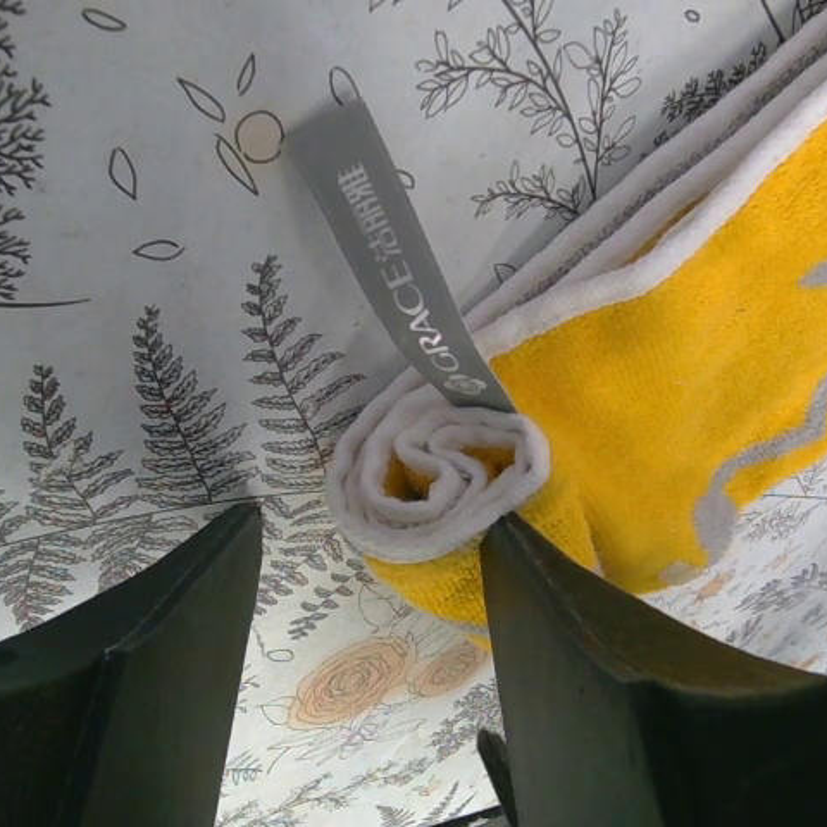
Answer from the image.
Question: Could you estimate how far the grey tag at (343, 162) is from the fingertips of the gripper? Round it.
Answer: 3 inches

